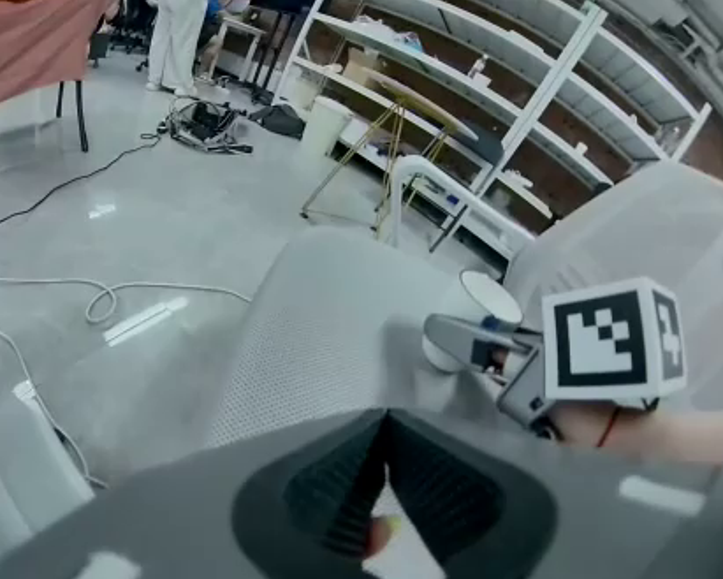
**Determine whether the point at (231, 94) is positioned farther from the camera than the point at (598, 104). Reply YES or NO.**
YES

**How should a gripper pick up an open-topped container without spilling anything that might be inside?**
Grip it gently around its sides and keep it upright while lifting.

**Depth check: is the point at (577, 326) in front of the point seen at (491, 294) from the camera's point of view? Reply YES or NO.**
YES

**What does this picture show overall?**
A wide-angle view of a bright indoor workspace shows a gripper in the foreground, a hand-held device with a black-and-white marker cube next to a white cup-like container on a light grey chair, and white shelves behind.

**What distance separates the point at (468, 238) from the camera? A rough figure will do.**
around 202 cm

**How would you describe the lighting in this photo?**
The room is brightly lit, with overhead lights reflecting off the glossy floor.

